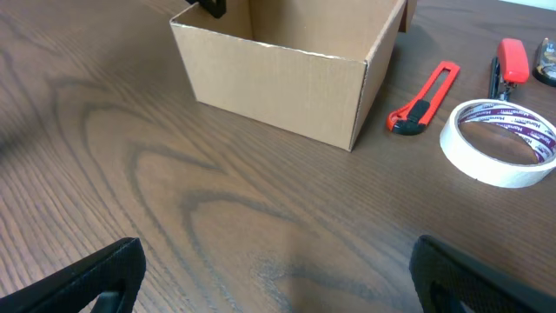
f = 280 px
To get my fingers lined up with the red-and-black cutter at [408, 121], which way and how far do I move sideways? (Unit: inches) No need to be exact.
Right by 5 inches
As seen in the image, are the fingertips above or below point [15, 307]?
Above
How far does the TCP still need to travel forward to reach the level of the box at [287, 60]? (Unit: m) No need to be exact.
0.17 metres
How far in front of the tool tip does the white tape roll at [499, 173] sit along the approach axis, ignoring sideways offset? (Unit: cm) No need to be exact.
14 centimetres
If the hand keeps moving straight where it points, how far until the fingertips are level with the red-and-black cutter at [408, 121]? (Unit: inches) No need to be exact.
8 inches
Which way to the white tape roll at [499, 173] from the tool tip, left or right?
Right
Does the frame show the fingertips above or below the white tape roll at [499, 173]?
Below
